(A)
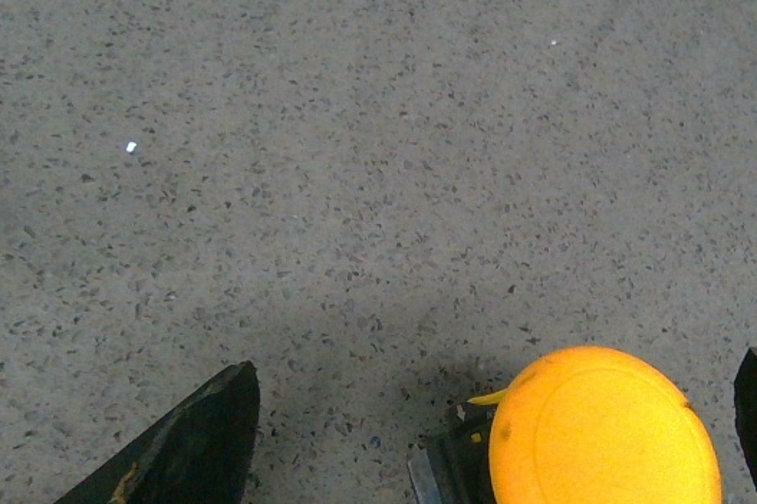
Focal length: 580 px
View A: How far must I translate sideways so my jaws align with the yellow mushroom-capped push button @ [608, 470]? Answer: Roughly 1.5 centimeters right for the yellow mushroom-capped push button @ [608, 470].
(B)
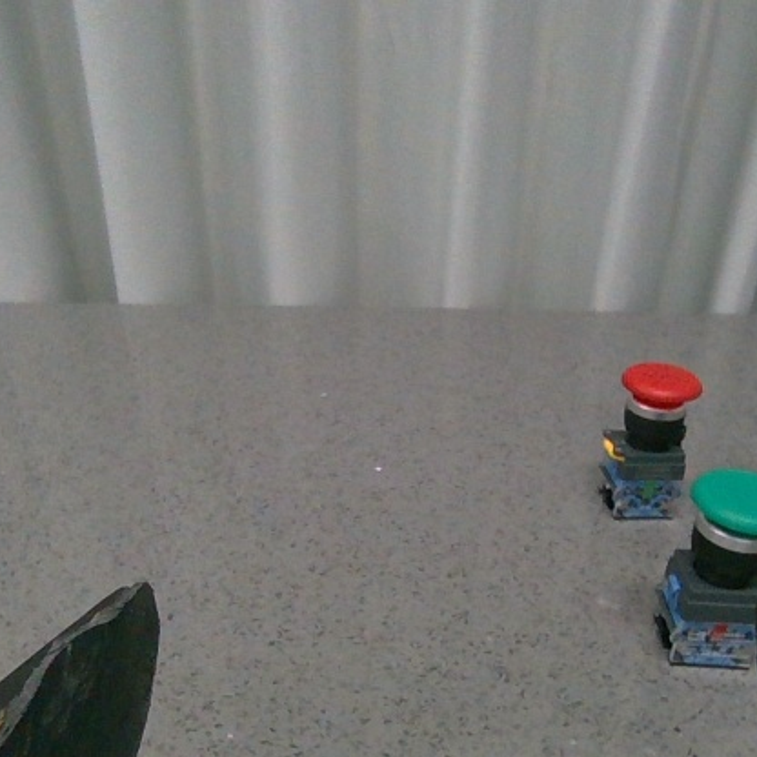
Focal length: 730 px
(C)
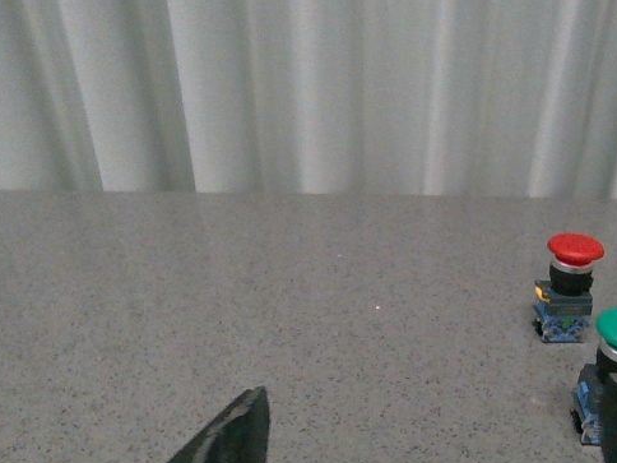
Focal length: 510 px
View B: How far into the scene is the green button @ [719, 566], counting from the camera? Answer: I'd estimate 26.8 centimeters.
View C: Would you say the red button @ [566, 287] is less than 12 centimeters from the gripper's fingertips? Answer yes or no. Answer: No
